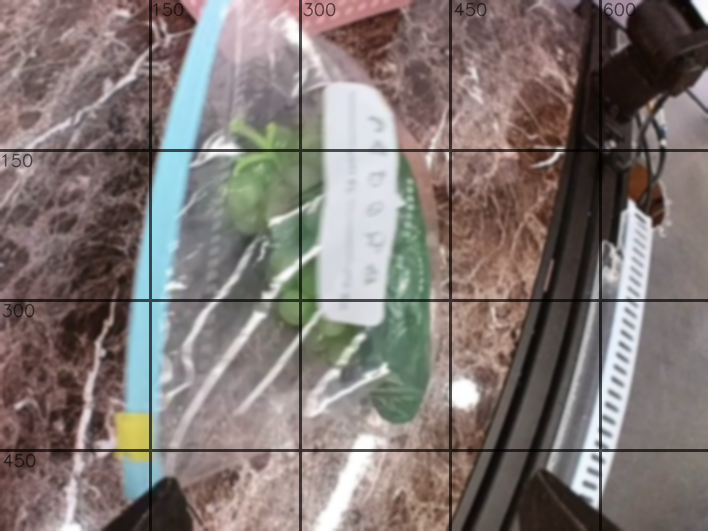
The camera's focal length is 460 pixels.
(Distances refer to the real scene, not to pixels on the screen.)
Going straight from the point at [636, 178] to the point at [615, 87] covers 10 cm.
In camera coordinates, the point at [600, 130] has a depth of 40 cm.
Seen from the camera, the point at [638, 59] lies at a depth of 36 cm.
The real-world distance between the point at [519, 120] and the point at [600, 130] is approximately 10 cm.
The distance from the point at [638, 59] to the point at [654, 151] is 12 cm.
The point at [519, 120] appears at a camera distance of 37 cm.
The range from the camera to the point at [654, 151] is 43 cm.
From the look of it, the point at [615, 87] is 40 cm from the camera.
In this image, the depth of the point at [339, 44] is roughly 34 cm.
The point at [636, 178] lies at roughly 41 cm from the camera.
